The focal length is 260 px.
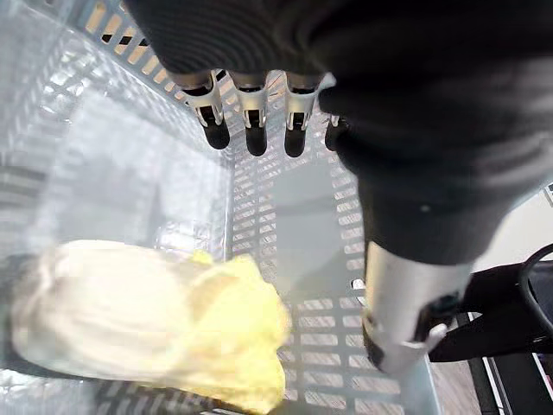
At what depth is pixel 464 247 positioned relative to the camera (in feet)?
0.213

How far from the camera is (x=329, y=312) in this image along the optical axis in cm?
22.2

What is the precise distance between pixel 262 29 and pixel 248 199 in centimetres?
27.6

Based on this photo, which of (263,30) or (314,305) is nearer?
(263,30)

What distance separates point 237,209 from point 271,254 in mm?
89

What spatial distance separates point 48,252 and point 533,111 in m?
0.223

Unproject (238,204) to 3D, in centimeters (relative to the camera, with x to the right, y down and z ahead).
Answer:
(-6.0, -1.5, 34.2)

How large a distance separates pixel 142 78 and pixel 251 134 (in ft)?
0.673

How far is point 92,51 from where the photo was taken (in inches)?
10.13

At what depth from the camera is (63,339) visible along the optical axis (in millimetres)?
135

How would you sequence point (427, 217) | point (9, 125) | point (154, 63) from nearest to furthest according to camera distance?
point (427, 217), point (9, 125), point (154, 63)

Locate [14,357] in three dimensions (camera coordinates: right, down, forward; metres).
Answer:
(-0.150, 0.079, 0.142)

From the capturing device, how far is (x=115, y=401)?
0.167 metres

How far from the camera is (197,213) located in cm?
30.9

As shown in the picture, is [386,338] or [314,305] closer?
[386,338]

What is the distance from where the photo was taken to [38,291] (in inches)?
5.48

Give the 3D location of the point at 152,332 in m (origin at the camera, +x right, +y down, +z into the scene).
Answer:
(-0.077, 0.068, 0.154)

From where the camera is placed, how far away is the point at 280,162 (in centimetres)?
32.1

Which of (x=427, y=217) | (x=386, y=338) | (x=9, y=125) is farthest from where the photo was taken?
(x=9, y=125)

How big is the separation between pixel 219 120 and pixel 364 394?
0.676 ft

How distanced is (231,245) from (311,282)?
0.411 feet

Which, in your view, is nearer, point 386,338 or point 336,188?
point 386,338

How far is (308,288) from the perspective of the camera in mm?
241
